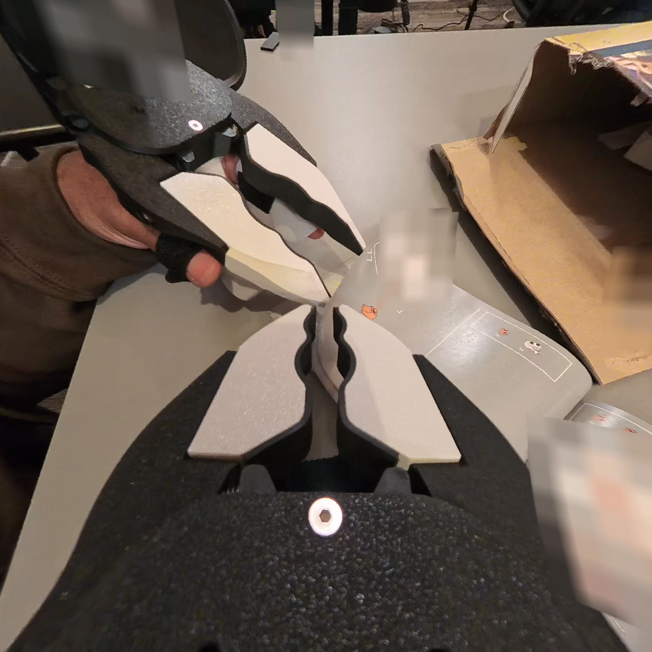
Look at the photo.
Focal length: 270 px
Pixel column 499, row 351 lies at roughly 17.2 cm from the camera.
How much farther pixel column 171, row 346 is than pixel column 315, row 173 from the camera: 4.0 cm.
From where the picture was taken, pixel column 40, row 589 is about 14.5 cm away.
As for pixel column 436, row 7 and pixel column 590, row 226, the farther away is pixel column 436, row 7.
